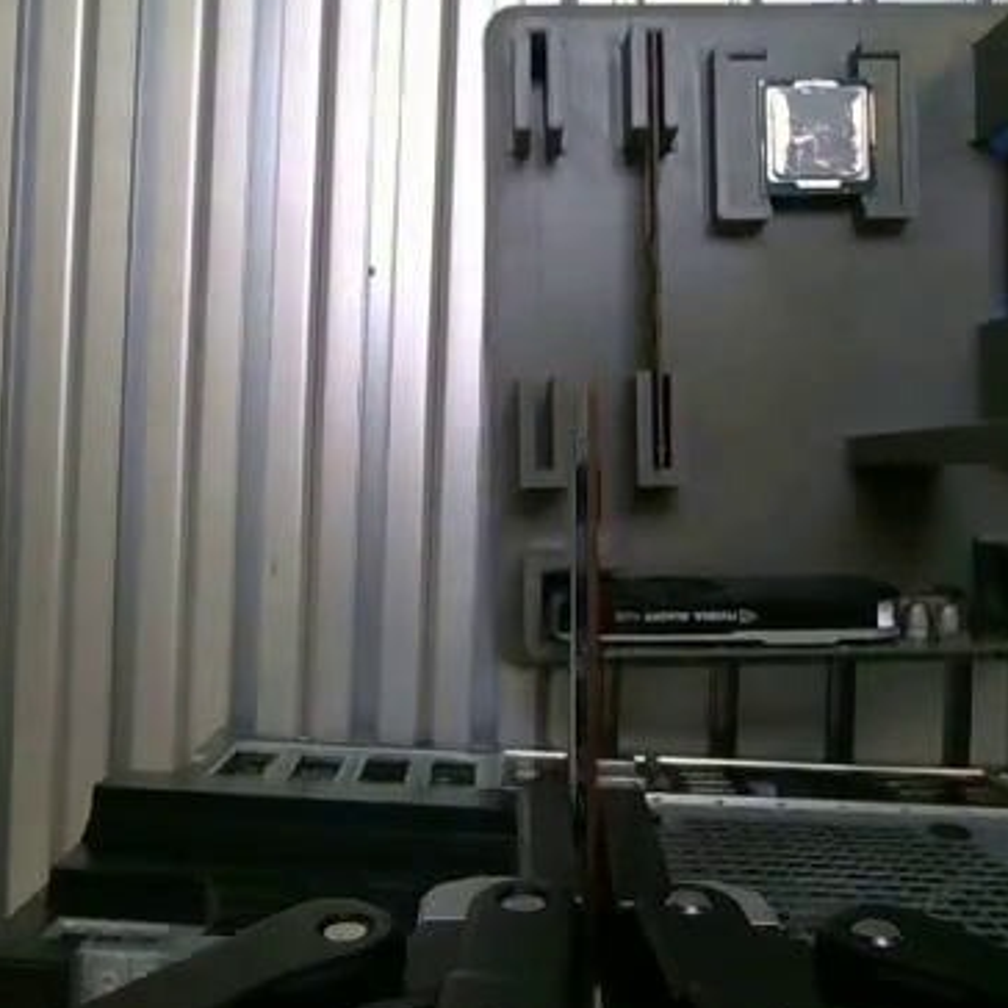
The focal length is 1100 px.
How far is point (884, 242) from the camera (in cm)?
35.3
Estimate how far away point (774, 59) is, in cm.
34.9
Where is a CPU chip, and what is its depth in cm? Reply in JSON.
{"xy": [821, 131], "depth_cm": 34.1}
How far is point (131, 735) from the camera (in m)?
0.358
